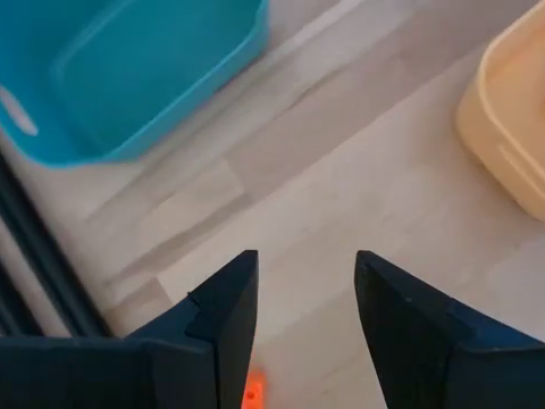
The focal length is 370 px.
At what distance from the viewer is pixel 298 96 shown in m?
0.301

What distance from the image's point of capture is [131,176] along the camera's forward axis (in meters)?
0.314

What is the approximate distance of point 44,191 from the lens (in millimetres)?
323

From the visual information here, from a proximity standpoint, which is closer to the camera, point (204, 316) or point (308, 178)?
point (204, 316)

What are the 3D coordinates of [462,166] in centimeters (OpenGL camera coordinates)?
(14.6, 2.9, -28.3)

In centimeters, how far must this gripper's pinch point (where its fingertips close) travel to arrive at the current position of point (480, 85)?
16.6

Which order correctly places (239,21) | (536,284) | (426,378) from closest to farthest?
(426,378) < (536,284) < (239,21)

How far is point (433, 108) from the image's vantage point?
28.8 cm

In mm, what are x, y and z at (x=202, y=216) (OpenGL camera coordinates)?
(-58, -10, -306)

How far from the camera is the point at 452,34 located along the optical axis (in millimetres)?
288

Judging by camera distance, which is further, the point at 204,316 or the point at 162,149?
the point at 162,149

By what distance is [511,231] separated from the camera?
27.7 centimetres

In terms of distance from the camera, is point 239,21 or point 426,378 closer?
point 426,378

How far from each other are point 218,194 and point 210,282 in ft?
0.739

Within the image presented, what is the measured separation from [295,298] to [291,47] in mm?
205

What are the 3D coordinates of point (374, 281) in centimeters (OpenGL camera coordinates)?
(2.4, -1.8, -8.5)

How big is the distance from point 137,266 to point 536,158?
1.069ft

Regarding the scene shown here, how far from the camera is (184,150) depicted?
0.310 metres

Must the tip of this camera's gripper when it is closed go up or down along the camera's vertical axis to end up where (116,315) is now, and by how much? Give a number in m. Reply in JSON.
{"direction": "down", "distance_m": 0.075}

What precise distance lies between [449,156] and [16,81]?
34.6 cm

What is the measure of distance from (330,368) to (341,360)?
0.034 feet

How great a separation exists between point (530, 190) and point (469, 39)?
133mm

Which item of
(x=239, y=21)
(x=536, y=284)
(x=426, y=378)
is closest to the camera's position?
(x=426, y=378)

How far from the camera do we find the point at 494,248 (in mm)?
278

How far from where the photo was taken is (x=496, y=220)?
0.913 ft

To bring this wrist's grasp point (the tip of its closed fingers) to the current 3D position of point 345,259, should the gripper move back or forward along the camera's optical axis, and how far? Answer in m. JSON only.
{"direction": "forward", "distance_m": 0.181}

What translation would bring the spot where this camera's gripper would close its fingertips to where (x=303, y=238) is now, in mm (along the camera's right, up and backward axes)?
(16, -7, -186)
